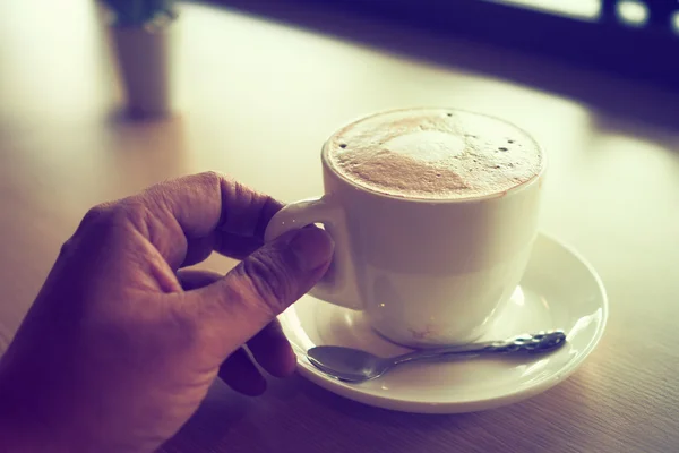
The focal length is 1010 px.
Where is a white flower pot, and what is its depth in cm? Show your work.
Pixel: (145, 67)
Edges: (139, 26), (152, 114)
Span in pixels = sqrt((152 - 139)^2 + (114 - 26)^2) = 89 px
Physical span: about 5.9 cm
Depth = focal length * physical span / span in pixels = 1010 * 5.9 / 89 = 67.0 cm
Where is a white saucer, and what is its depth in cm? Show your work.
Pixel: (473, 377)
Edges: (301, 373), (607, 316)
Span in pixels = sqrt((607 - 301)^2 + (373 - 316)^2) = 311 px
Physical span: about 13.4 cm
Depth = focal length * physical span / span in pixels = 1010 * 13.4 / 311 = 43.5 cm
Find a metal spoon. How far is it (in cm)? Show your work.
Pixel: (379, 365)
Edges: (314, 365), (565, 340)
Span in pixels = sqrt((565 - 314)^2 + (365 - 340)^2) = 252 px
Physical span: about 10.6 cm
Depth = focal length * physical span / span in pixels = 1010 * 10.6 / 252 = 42.5 cm
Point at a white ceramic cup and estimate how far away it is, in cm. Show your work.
Pixel: (419, 256)
Edges: (265, 238), (525, 265)
Span in pixels = sqrt((525 - 265)^2 + (265 - 238)^2) = 261 px
Physical span: about 10.8 cm
Depth = focal length * physical span / span in pixels = 1010 * 10.8 / 261 = 41.8 cm
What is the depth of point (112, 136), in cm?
65.4
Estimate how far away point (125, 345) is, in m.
0.360
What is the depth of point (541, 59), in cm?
77.5
